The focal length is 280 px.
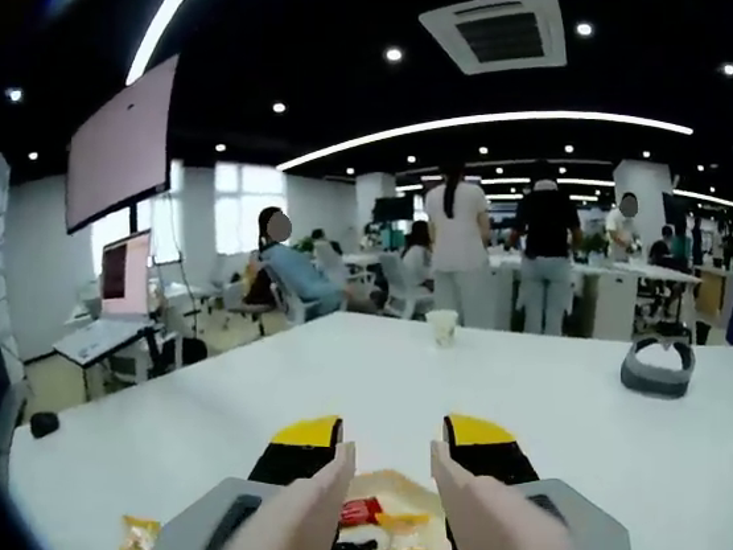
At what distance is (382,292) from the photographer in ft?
8.87

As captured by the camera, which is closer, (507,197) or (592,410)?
(592,410)

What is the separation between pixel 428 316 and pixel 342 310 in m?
1.19

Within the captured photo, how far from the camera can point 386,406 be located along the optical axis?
419mm

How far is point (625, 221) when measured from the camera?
2.34m

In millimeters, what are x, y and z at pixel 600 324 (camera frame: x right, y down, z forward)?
(1975, 404, 1737)

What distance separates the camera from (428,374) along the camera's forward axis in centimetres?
51.3

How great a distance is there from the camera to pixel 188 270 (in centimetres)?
396.5

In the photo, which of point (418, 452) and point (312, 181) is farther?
point (312, 181)

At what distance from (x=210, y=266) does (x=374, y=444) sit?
482.8 centimetres

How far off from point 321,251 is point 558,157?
5005 mm

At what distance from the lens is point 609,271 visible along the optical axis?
169.1cm

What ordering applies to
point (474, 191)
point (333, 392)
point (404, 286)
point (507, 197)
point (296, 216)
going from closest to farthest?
1. point (333, 392)
2. point (474, 191)
3. point (404, 286)
4. point (507, 197)
5. point (296, 216)

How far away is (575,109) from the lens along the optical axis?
2.24m

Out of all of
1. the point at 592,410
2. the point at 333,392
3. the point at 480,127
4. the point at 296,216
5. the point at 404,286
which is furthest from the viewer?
the point at 296,216

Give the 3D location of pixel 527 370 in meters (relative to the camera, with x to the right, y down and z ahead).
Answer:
(0.322, 0.192, 0.471)

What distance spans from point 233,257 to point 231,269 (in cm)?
21.3

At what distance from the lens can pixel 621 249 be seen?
2.09 metres

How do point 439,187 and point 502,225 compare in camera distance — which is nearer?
point 439,187

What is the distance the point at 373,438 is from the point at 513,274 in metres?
2.30

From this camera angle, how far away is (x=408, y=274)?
2.06 metres

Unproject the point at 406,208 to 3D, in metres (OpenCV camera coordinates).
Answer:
(0.522, -0.901, 3.663)

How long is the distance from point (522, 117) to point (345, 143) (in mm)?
2659
